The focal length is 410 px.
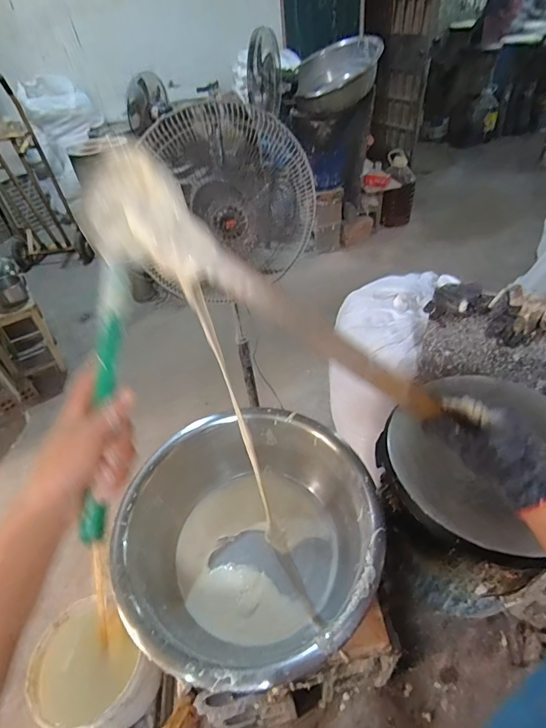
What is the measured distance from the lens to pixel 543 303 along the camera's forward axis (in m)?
1.04

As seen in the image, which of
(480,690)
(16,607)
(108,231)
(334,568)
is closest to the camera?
(16,607)

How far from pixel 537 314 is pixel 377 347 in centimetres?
48.8

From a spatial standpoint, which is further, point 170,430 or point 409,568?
point 170,430

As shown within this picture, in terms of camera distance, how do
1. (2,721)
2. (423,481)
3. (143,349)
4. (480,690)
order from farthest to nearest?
(143,349) → (480,690) → (2,721) → (423,481)

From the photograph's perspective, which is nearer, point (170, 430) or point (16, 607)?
point (16, 607)

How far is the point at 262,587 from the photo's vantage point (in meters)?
0.85

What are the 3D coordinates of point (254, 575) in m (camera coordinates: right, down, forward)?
(-0.040, 0.449, 0.862)

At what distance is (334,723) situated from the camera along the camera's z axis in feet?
3.77

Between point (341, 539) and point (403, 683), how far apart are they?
0.67m

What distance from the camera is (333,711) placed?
45.85 inches

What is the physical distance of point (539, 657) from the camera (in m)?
1.20

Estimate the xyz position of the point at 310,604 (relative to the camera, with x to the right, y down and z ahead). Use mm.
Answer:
(76, 489, 828)

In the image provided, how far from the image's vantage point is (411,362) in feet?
4.35

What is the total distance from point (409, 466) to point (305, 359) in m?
1.38

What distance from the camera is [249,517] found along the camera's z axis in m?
1.00

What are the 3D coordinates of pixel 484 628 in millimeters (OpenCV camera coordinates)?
(672, 840, 1291)

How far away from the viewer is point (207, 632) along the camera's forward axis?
0.79 meters

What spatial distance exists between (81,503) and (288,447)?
0.67 metres

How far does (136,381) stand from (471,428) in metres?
1.92

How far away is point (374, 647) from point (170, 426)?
1604 millimetres

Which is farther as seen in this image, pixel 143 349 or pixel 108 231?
pixel 143 349

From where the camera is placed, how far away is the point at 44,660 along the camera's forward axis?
2.903 feet
